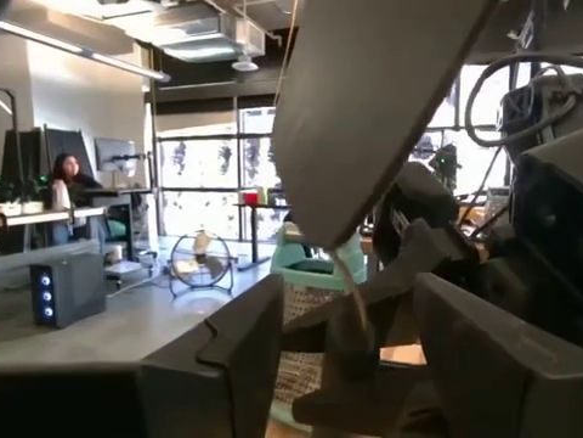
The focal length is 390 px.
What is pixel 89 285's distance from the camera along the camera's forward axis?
10.801ft

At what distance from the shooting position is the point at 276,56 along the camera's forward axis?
462.0 cm

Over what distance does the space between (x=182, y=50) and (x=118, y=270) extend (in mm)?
2592

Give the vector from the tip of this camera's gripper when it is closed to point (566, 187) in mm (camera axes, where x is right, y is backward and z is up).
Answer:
(74, -16, 30)

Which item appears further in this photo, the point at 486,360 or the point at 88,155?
the point at 88,155

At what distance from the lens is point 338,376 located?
14.0 centimetres

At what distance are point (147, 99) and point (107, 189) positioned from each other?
1691mm

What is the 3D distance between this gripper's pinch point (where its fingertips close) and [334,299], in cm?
4.3

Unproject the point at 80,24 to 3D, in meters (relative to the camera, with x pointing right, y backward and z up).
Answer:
(-2.182, -4.217, 2.012)

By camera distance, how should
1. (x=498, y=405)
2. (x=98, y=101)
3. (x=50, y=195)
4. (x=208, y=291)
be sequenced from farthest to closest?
(x=98, y=101), (x=208, y=291), (x=50, y=195), (x=498, y=405)

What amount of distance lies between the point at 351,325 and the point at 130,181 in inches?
176.24

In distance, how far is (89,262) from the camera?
3.302 m

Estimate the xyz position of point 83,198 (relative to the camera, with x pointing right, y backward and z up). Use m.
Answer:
(-1.884, -3.682, 0.181)

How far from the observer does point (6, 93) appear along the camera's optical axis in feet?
12.873

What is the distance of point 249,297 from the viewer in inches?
3.47

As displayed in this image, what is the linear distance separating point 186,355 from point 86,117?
506.7 cm

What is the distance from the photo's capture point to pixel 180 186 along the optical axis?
4.911m

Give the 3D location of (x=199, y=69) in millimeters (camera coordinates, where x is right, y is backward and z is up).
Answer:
(-1116, -4907, 1823)

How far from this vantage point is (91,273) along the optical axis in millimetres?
3323

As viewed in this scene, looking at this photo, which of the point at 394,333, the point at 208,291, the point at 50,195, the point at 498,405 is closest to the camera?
the point at 498,405

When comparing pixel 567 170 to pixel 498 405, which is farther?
pixel 567 170

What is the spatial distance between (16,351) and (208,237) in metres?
1.702

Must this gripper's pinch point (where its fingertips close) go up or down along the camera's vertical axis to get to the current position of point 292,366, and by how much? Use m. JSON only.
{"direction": "down", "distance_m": 0.170}

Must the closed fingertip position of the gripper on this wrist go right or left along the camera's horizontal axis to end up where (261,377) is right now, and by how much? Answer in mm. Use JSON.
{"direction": "left", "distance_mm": 23}

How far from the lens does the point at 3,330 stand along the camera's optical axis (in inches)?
117.37

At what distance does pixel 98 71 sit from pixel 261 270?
9.683 ft
